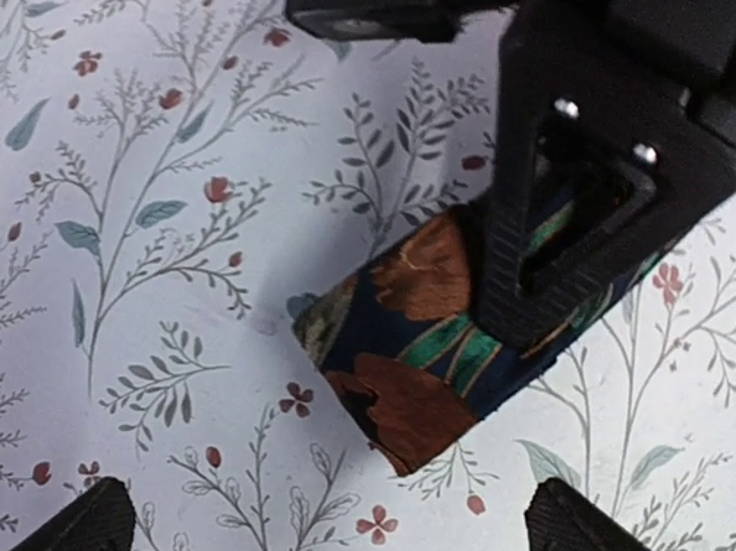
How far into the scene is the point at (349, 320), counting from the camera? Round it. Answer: 5 in.
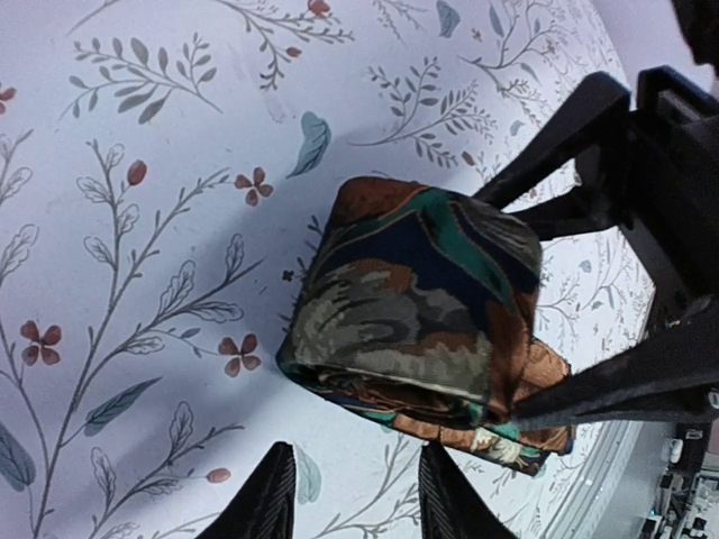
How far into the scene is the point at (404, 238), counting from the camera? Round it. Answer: 4 in.
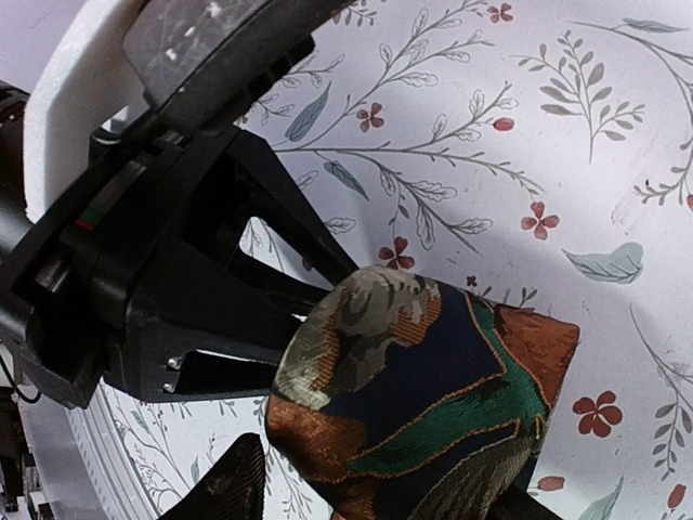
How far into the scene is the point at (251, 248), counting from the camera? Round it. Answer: 7 in.
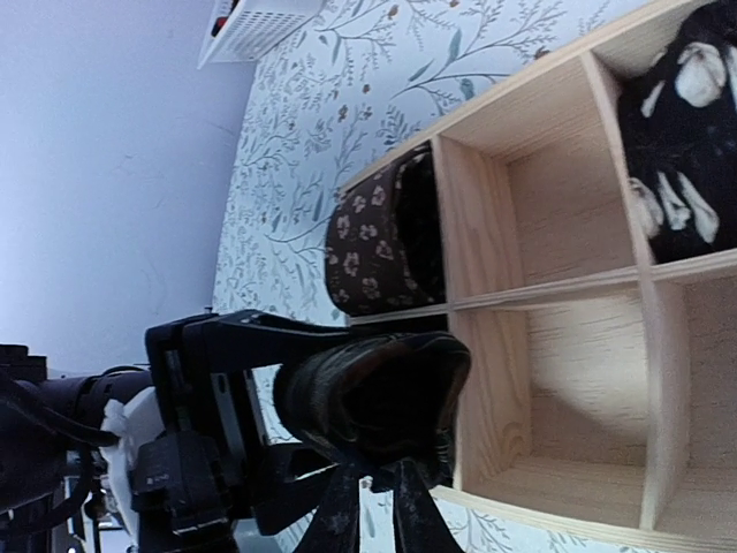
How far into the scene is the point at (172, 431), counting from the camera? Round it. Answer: 5 in.
